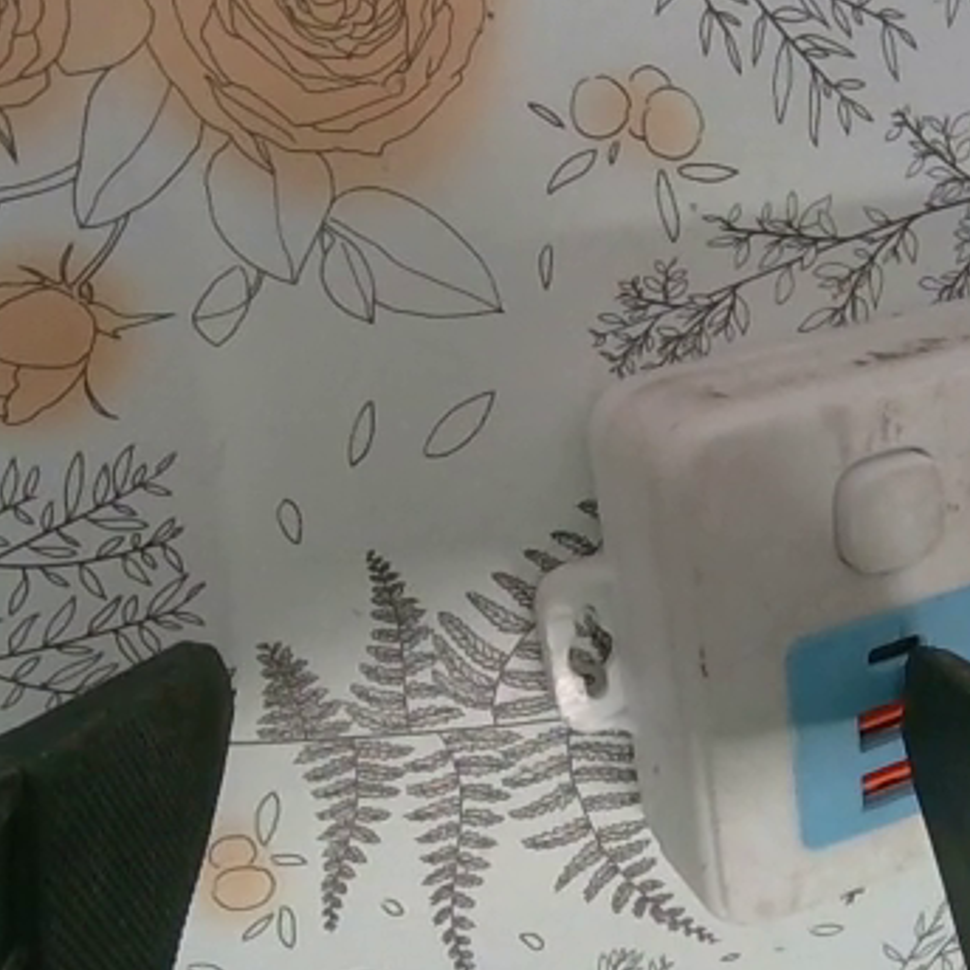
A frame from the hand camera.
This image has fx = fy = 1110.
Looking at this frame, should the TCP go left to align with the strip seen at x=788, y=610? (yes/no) no
